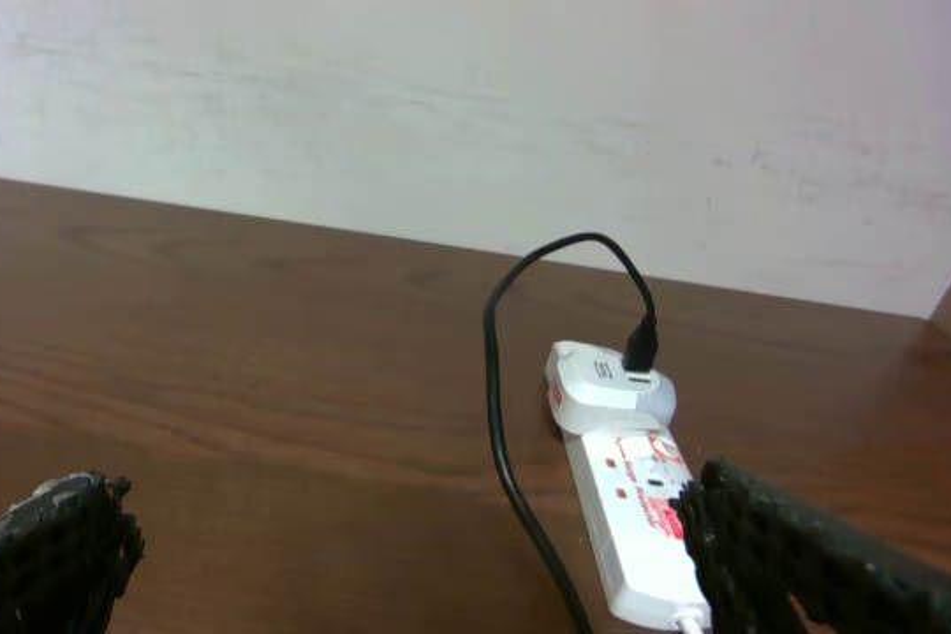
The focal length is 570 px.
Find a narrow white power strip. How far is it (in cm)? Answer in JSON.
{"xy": [613, 404], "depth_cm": 34.2}
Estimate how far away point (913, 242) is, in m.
0.605
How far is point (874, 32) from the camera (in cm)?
51.0
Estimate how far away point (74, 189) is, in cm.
62.9
